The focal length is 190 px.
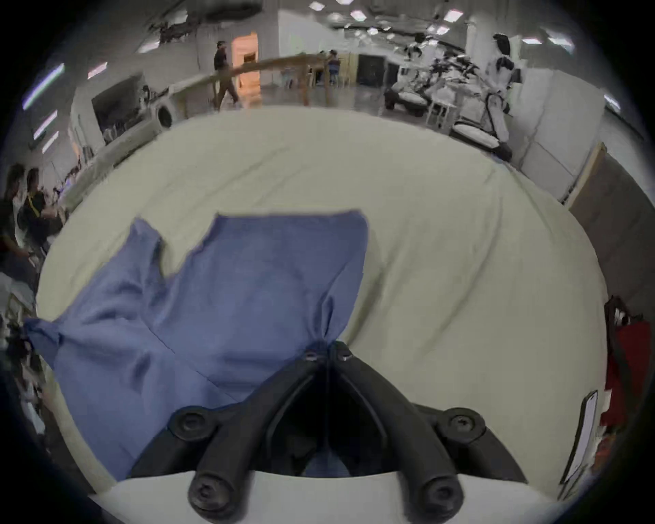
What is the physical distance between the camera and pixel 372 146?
334 millimetres

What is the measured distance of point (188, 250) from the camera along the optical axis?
161mm

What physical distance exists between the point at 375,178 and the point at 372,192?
0.127ft

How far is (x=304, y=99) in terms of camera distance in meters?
1.144

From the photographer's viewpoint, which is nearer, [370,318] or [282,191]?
[370,318]

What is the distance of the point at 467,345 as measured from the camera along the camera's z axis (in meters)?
0.127

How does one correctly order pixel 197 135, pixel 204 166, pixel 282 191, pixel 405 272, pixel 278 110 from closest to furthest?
pixel 405 272 → pixel 282 191 → pixel 204 166 → pixel 197 135 → pixel 278 110

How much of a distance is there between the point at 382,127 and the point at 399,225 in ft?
1.338

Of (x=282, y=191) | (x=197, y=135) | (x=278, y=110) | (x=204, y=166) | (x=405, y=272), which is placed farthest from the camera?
(x=278, y=110)

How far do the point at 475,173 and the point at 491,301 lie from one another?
1.060 feet

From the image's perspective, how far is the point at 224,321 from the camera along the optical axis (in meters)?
0.124

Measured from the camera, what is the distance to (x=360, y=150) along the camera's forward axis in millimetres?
318

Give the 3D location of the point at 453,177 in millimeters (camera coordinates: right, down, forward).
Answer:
(232, -155, 285)

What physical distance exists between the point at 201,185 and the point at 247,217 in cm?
16.8

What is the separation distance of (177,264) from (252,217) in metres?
0.089

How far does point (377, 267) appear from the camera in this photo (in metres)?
0.157

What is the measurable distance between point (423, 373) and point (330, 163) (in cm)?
29.6

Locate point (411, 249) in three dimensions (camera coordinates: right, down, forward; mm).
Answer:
(85, -13, 183)

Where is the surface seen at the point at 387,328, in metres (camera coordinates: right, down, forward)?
(0.046, 0.051, 0.139)

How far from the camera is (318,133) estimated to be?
0.373m

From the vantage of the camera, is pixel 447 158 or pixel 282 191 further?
pixel 447 158

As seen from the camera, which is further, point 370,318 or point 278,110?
point 278,110

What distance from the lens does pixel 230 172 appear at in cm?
27.2
